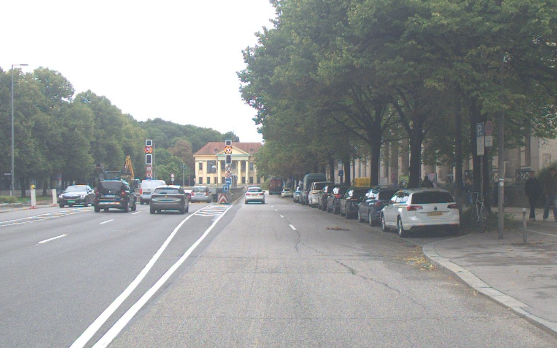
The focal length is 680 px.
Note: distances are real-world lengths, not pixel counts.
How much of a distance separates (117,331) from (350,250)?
991cm

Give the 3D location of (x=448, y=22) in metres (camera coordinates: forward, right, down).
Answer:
(16.57, 4.13, -3.49)

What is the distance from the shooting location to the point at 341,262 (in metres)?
13.7

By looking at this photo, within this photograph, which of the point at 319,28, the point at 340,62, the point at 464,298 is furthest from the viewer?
the point at 319,28

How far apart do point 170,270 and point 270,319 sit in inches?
181

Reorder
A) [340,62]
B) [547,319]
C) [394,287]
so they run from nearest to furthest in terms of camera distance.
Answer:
1. [547,319]
2. [394,287]
3. [340,62]

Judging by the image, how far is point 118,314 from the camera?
7.85m

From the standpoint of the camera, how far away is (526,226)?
21015 millimetres

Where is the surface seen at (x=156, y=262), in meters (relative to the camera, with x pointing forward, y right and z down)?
(13.26, -2.38, 1.64)

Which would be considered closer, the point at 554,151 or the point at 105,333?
the point at 105,333

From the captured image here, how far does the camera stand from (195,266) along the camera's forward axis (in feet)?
41.9

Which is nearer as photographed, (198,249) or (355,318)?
(355,318)

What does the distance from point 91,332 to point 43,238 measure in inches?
477

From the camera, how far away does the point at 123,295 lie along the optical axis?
9.21 meters

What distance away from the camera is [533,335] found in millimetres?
7007

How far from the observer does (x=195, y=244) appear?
56.3 ft

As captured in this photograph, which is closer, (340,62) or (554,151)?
(340,62)

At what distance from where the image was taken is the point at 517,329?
7347 mm

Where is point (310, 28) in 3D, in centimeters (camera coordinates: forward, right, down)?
(1951, 91, -396)

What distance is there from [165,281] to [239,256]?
409 centimetres

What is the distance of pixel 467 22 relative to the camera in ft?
54.6

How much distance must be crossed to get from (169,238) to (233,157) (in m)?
50.4

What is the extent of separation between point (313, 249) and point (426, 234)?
19.9ft
